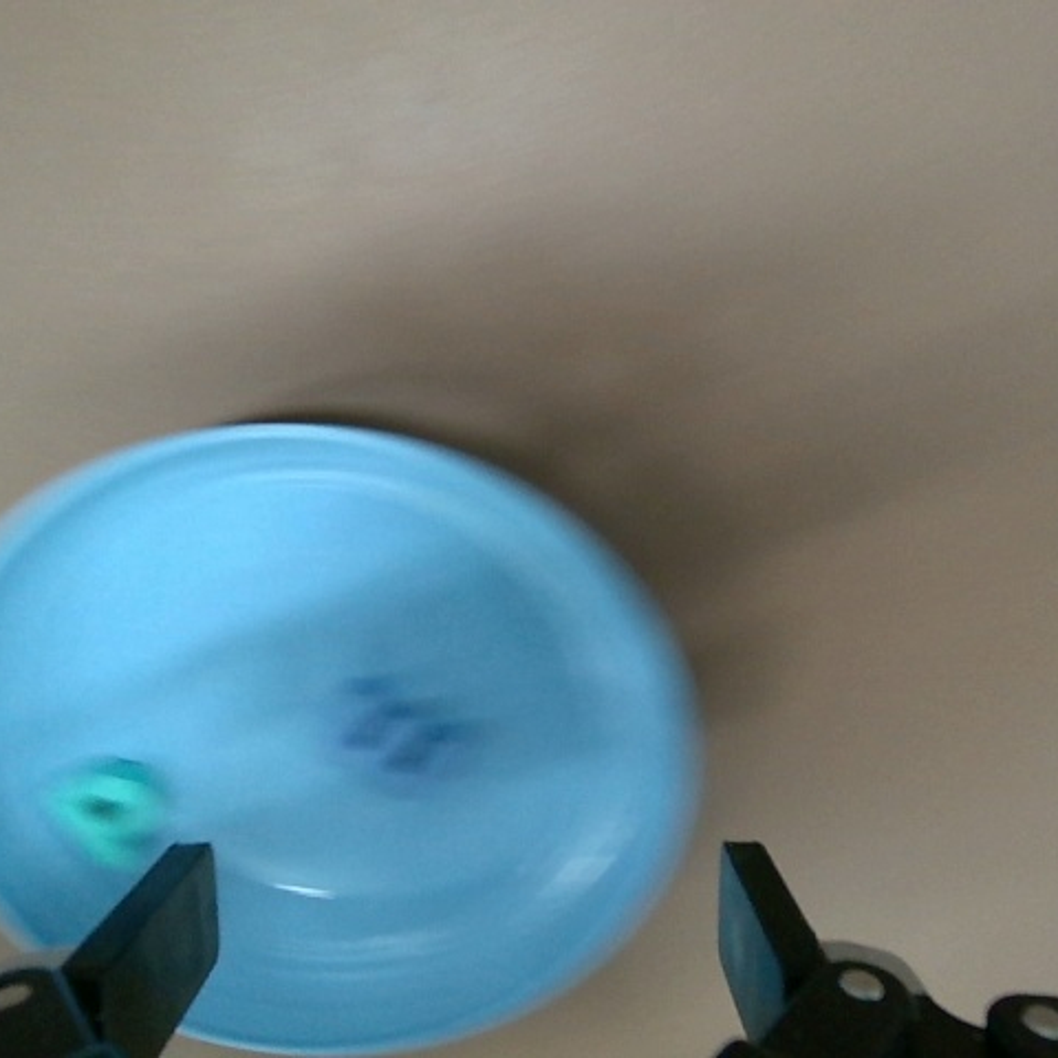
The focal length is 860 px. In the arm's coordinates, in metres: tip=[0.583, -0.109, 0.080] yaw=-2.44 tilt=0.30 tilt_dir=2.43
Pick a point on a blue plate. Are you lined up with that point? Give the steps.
Blue plate: pixel (477, 554)
Spot straight below the gripper: (472, 661)
Error right in the picture ≈ 0.002 m
Error up in the picture ≈ 0.032 m
Picture right, in the arm's axes = (cos(yaw), sin(yaw)) = (cos(-2.44), sin(-2.44)) = (-0.764, -0.645)
Picture up, in the arm's axes = (-sin(yaw), cos(yaw)) = (0.645, -0.764)
Move = error right × picture right + error up × picture up = 0.002 × (-0.764, -0.645) + 0.032 × (0.645, -0.764) = (0.019, -0.026) m
Target = tip + move = (0.583, -0.109) + (0.019, -0.026) = (0.602, -0.135) m
Length of the move = √(0.019² + (-0.026)²) = 0.032 m
Lined up (within 0.02 m)? 0.032 ≥ 0.02, so no
